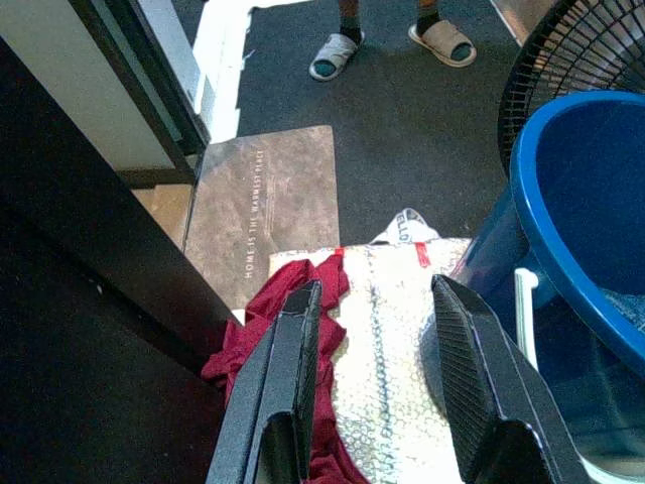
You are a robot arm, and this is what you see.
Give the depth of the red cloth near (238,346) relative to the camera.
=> It's 49.8 cm away.
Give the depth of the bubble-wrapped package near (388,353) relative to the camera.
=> It's 54.2 cm away.
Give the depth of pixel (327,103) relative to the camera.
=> It's 122.3 cm away.
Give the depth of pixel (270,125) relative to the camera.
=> It's 120.9 cm away.
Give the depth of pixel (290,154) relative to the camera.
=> It's 112.0 cm away.
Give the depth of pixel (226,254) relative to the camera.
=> It's 96.1 cm away.
